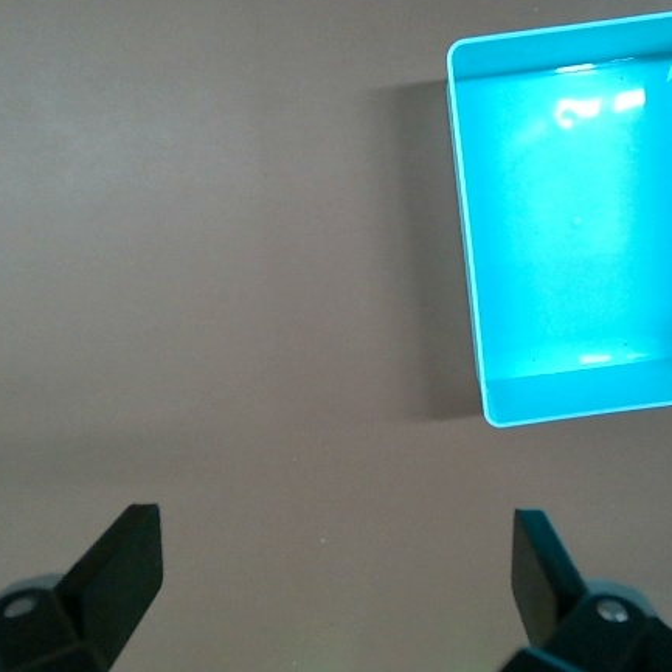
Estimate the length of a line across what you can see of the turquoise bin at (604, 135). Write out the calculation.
Real size ≈ 32.2 cm
Edges: (596, 22), (637, 409)
Size in pixels = √((637 − 596)² + (409 − 22)²) = 389 px
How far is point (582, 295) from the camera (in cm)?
60.1
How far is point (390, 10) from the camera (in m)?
0.556
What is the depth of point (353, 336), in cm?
60.7
